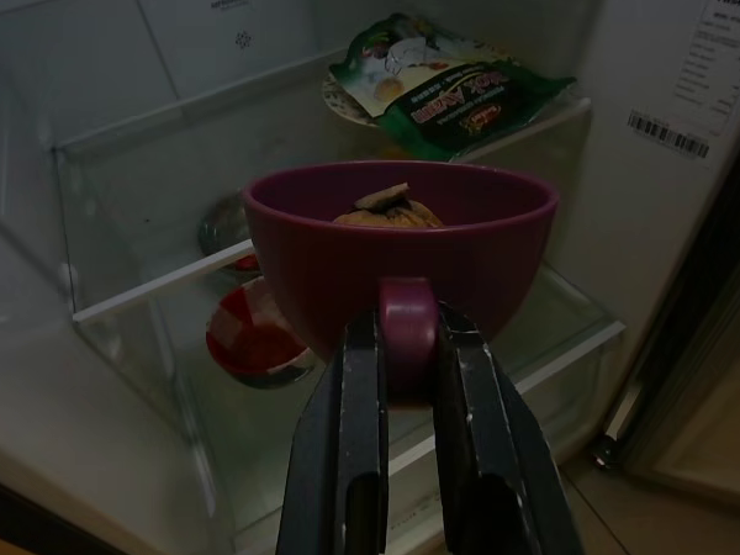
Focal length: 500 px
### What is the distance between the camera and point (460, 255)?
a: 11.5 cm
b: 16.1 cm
a

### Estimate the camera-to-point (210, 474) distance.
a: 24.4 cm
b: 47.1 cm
b

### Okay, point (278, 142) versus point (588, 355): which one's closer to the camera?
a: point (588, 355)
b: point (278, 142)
a

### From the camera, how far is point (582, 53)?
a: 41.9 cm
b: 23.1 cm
a

